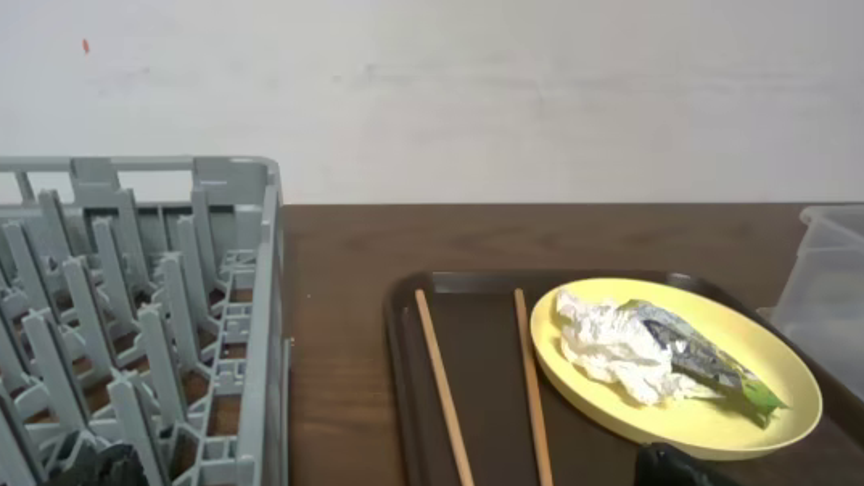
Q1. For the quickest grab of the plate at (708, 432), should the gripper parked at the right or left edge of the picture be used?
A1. right

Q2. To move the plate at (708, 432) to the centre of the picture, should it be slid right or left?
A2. left

